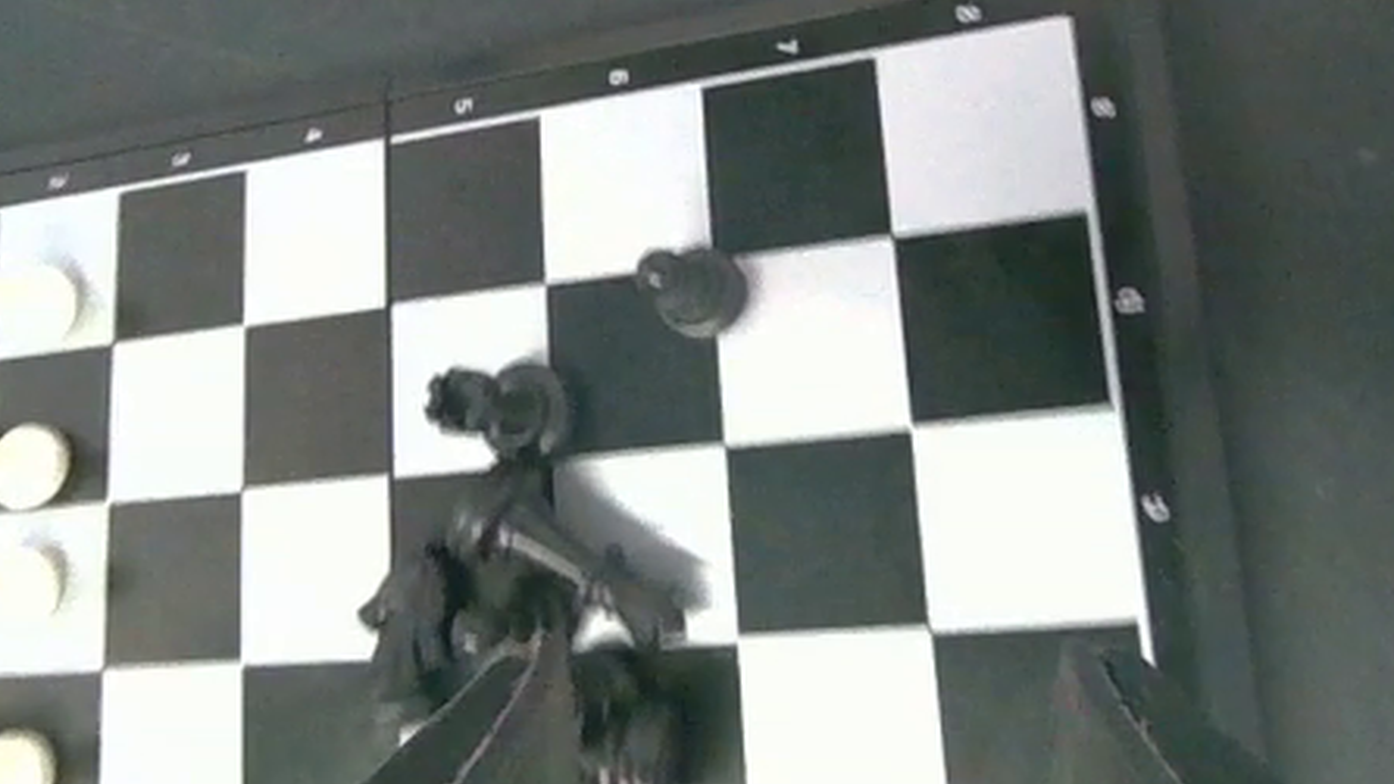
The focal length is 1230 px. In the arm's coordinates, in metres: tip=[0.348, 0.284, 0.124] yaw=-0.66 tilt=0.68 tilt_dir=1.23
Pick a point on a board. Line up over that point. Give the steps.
Board: at (939, 470)
Spot straight below the gripper: (970, 618)
Offset right in the picture ≈ -0.004 m
Offset up in the picture ≈ 0.023 m
Picture right, in the arm's axes = (cos(yaw), sin(yaw)) = (cos(-0.66), sin(-0.66)) = (0.790, -0.613)
Picture up, in the arm's axes = (-sin(yaw), cos(yaw)) = (0.613, 0.790)
Move = offset right · picture right + offset up · picture up = -0.004 · (0.790, -0.613) + 0.023 · (0.613, 0.790) = (0.011, 0.021) m
Target = tip + move = (0.348, 0.284) + (0.011, 0.021) = (0.359, 0.305) m
Length of the move = √(0.011² + 0.021²) = 0.024 m
Lined up to begin with (within 0.02 m)? 0.024 ≥ 0.02, so no
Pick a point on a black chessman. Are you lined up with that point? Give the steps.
Black chessman: at (698, 285)
Spot straight below the gripper: (970, 618)
Offset right in the picture ≈ -0.043 m
Offset up in the picture ≈ 0.054 m
Picture right, in the arm's axes = (cos(yaw), sin(yaw)) = (cos(-0.66), sin(-0.66)) = (0.790, -0.613)
Picture up, in the arm's axes = (-sin(yaw), cos(yaw)) = (0.613, 0.790)
Move = offset right · picture right + offset up · picture up = -0.043 · (0.790, -0.613) + 0.054 · (0.613, 0.790) = (-0.001, 0.069) m
Target = tip + move = (0.348, 0.284) + (-0.001, 0.069) = (0.347, 0.353) m
Length of the move = √((-0.001)² + 0.069²) = 0.069 m
Lined up (within 0.02 m)? 0.069 ≥ 0.02, so no
